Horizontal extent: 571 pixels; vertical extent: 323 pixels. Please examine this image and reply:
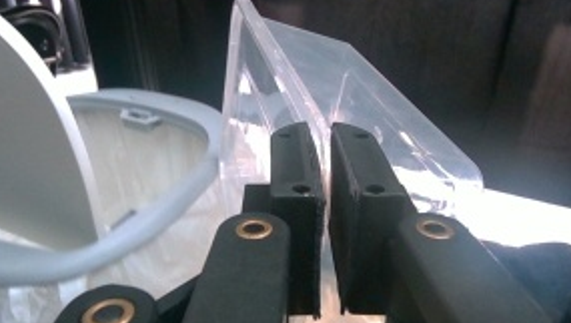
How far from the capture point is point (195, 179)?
266mm

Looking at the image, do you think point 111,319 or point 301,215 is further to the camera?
point 301,215

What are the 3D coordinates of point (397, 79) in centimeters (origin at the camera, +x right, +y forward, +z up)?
(34.3, 133.3, 25.3)

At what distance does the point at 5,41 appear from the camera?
154 mm

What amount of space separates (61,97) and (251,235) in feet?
0.431

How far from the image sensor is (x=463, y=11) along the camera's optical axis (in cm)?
116.8

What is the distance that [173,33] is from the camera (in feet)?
5.165

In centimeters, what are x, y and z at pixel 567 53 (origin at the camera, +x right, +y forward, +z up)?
(72.6, 111.4, 27.9)

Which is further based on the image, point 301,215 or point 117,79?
point 117,79

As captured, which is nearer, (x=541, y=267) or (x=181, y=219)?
(x=181, y=219)

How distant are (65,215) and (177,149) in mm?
161

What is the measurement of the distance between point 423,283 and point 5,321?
0.716 ft

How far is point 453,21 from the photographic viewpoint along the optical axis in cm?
119.0

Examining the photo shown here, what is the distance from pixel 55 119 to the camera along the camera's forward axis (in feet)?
0.556

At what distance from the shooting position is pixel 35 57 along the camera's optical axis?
0.160 meters

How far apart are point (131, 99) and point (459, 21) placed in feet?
3.536

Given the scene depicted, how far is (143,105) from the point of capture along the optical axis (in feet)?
1.137
